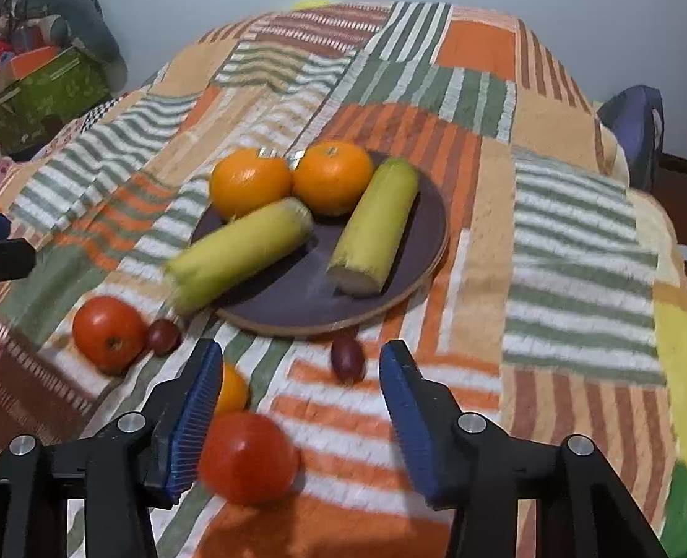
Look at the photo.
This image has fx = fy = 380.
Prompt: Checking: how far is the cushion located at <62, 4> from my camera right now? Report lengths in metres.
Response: The depth is 0.878m.

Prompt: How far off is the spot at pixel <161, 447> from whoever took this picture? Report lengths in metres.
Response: Estimated at 0.066m.

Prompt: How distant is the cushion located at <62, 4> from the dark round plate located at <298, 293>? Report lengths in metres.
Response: Approximately 1.603m.

